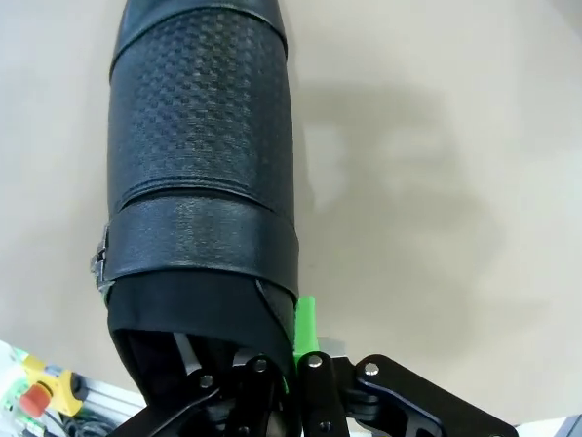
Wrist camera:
(1) Which of the spot at pixel <395, 71> and the spot at pixel <504, 396> is the camera farther from?
Solution: the spot at pixel <504, 396>
(2) From the camera, how far is the spot at pixel <366, 51>?
Solution: about 0.160 m
(3) So is the spot at pixel <330, 197> further from the camera than 0.12 m, would you say? Yes or no?
Solution: yes
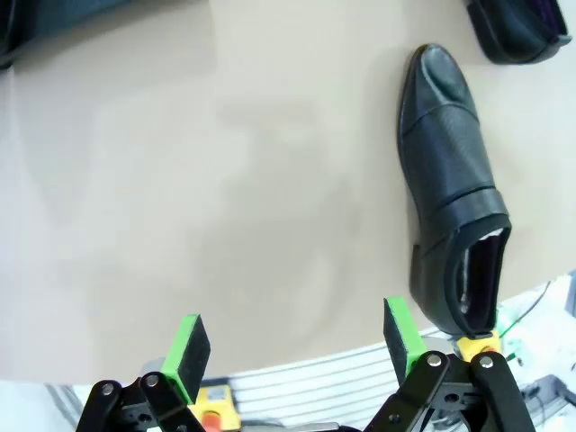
(4) Which of the spot at pixel <193, 91> and the spot at pixel <260, 387> is the camera farther from?
Solution: the spot at pixel <260, 387>
(5) From the camera, how far is the spot at pixel <488, 98>?
Solution: about 0.294 m
(6) So is the spot at pixel <477, 178> further from the camera than 0.48 m, would you say? Yes or no?
Solution: no
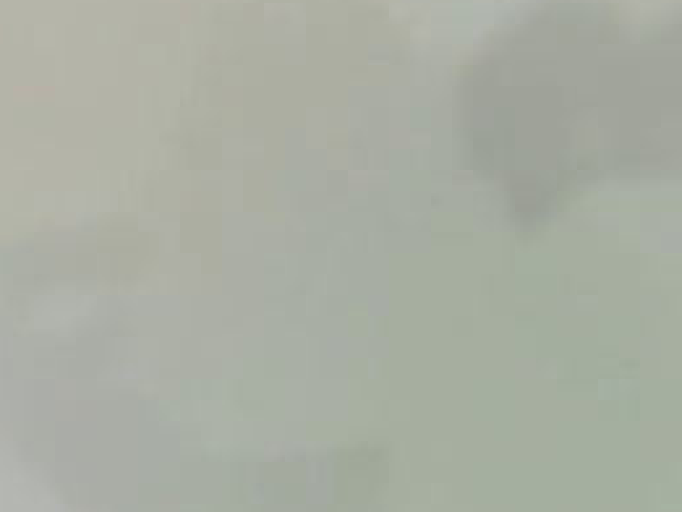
(7) Which of the spot at pixel <121, 421> and the spot at pixel <552, 105> is the camera farther from?
Solution: the spot at pixel <121, 421>
(8) From the camera, how far is the spot at pixel <69, 288>?
Solution: about 0.328 m
(9) So is the spot at pixel <382, 171> further from the camera than 0.1 m, would you say? Yes or no?
Solution: yes
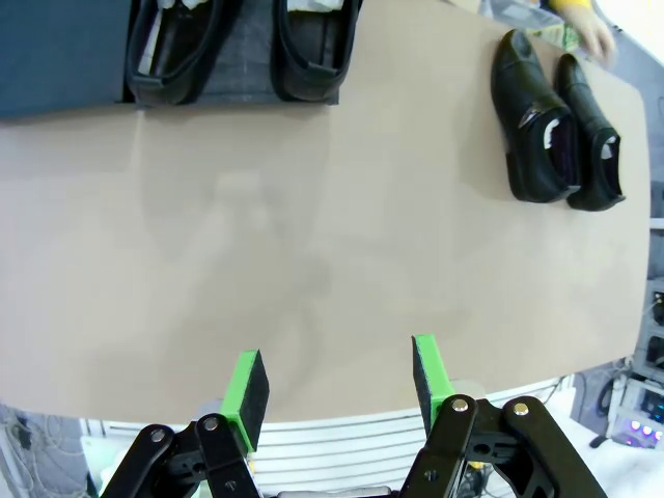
(10) Which of the spot at pixel <616, 407> and the spot at pixel <557, 160> is the camera farther from?
Solution: the spot at pixel <616, 407>
(11) From the camera, how far is the spot at pixel <287, 242>?
Solution: about 0.437 m
(12) So is the spot at pixel <71, 457> further from the camera than 2 m, would you say? Yes or no?
Solution: no
